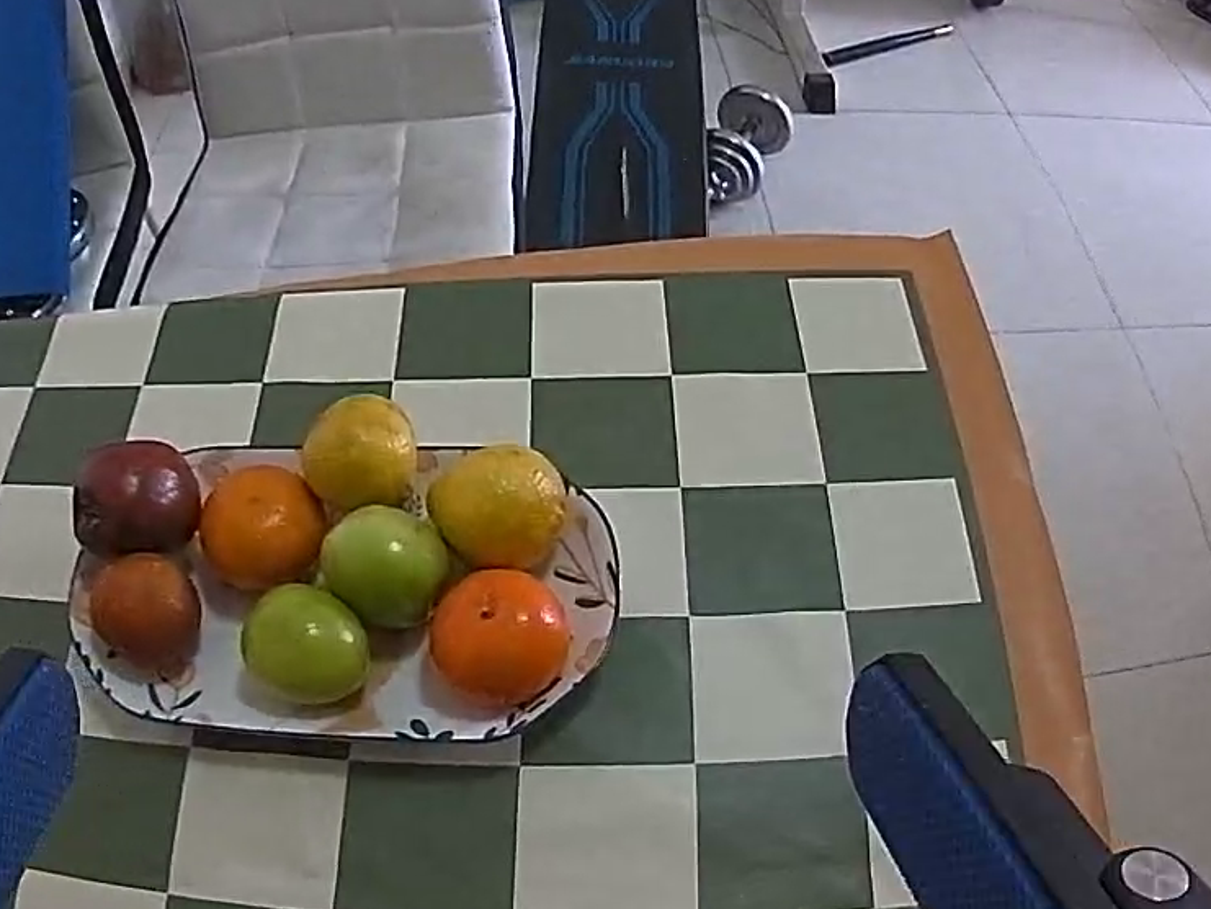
Let's figure out how wide the tangerine at pixel x=497, y=630 is. I need it in inches.
=> 2.3
What's the depth of the tangerine at pixel x=497, y=630 in this frame in inches?
=> 16.7
Checking: how far is the plate at pixel x=406, y=703 from the dark red apple at pixel x=134, y=491 in inches?
=> 6.5
